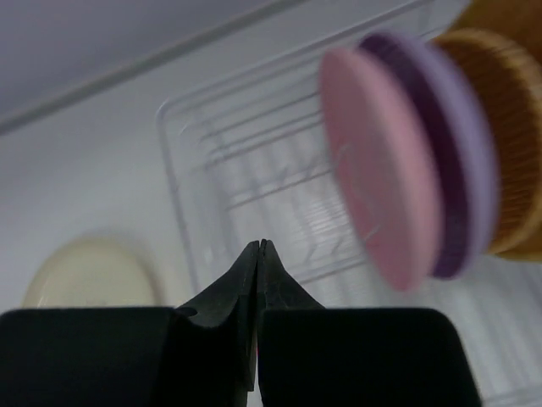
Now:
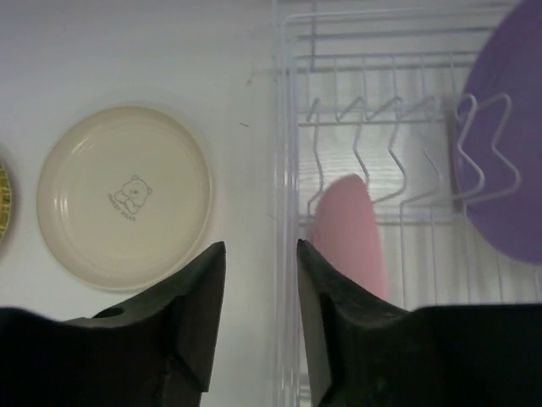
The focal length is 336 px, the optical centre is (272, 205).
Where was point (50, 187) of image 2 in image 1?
hidden
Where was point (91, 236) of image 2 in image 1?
hidden
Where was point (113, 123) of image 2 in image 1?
[73, 261]
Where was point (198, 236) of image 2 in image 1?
hidden
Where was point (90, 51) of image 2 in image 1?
[44, 205]
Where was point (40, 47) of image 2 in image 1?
[4, 216]
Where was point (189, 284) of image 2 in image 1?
on the gripper
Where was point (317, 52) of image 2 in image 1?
[226, 142]
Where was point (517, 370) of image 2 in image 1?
on the gripper
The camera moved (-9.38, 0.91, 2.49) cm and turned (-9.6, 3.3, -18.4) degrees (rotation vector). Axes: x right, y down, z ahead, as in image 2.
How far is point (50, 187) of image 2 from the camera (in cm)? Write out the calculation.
Match in image 1: hidden, so can't triangulate
Depth by eye ≈ 37.8 cm
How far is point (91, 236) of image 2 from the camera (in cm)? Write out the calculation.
Match in image 1: hidden, so can't triangulate
Depth by eye ≈ 36.7 cm
